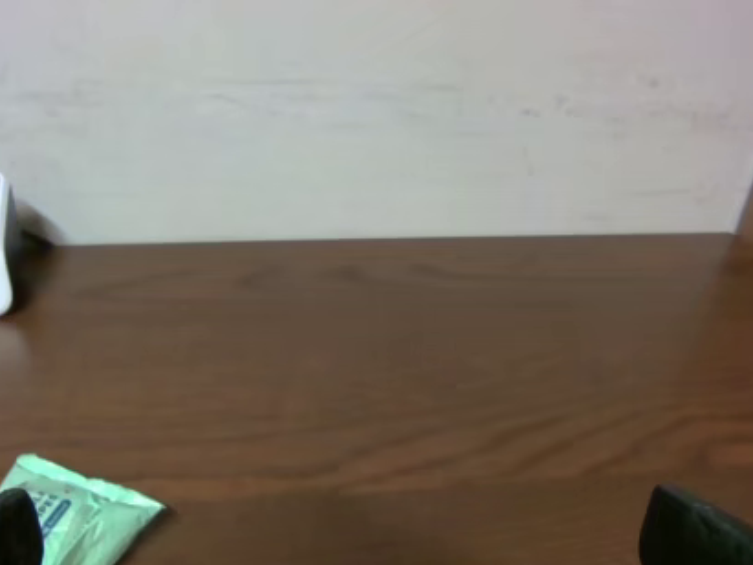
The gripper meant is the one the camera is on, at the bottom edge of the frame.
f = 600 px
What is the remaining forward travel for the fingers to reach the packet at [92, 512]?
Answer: Around 138 millimeters.
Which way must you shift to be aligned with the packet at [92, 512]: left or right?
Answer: Left.
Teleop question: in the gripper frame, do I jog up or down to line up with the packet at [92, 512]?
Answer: Down.
